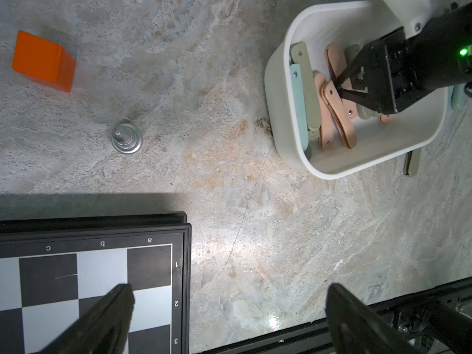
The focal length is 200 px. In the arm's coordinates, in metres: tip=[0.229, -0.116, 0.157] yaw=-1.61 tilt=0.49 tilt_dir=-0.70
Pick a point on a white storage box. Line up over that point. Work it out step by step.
White storage box: at (345, 24)
Spot straight below the gripper: (188, 215)
Gap right in the image ≈ 0.180 m
Gap up in the image ≈ 0.208 m
Image right, in the arm's axes = (cos(yaw), sin(yaw)) = (cos(-1.61), sin(-1.61)) = (-0.039, -0.999)
Image up, in the arm's axes = (-sin(yaw), cos(yaw)) = (0.999, -0.039)
Move = gap right × image right + gap up × image up = 0.180 × (-0.039, -0.999) + 0.208 × (0.999, -0.039) = (0.201, -0.188) m
Target = tip + move = (0.229, -0.116) + (0.201, -0.188) = (0.430, -0.304) m
Distance to move = √(0.201² + (-0.188)²) = 0.275 m
Already lined up (within 0.02 m)? 0.275 ≥ 0.02, so no
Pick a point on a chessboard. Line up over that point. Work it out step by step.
Chessboard: at (27, 280)
Spot straight below the gripper: (188, 215)
Gap right in the image ≈ -0.135 m
Gap up in the image ≈ -0.031 m
Image right, in the arm's axes = (cos(yaw), sin(yaw)) = (cos(-1.61), sin(-1.61)) = (-0.039, -0.999)
Image up, in the arm's axes = (-sin(yaw), cos(yaw)) = (0.999, -0.039)
Move = gap right × image right + gap up × image up = -0.135 × (-0.039, -0.999) + (-0.031) × (0.999, -0.039) = (-0.026, 0.136) m
Target = tip + move = (0.229, -0.116) + (-0.026, 0.136) = (0.203, 0.020) m
Distance to move = √((-0.026)² + 0.136²) = 0.138 m
Already lined up (within 0.02 m)? 0.138 ≥ 0.02, so no
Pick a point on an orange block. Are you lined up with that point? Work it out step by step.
Orange block: at (42, 60)
Spot straight below the gripper: (188, 215)
Gap right in the image ≈ -0.116 m
Gap up in the image ≈ 0.133 m
Image right, in the arm's axes = (cos(yaw), sin(yaw)) = (cos(-1.61), sin(-1.61)) = (-0.039, -0.999)
Image up, in the arm's axes = (-sin(yaw), cos(yaw)) = (0.999, -0.039)
Move = gap right × image right + gap up × image up = -0.116 × (-0.039, -0.999) + 0.133 × (0.999, -0.039) = (0.137, 0.111) m
Target = tip + move = (0.229, -0.116) + (0.137, 0.111) = (0.366, -0.005) m
Distance to move = √(0.137² + 0.111²) = 0.176 m
Lined up (within 0.02 m)? 0.176 ≥ 0.02, so no
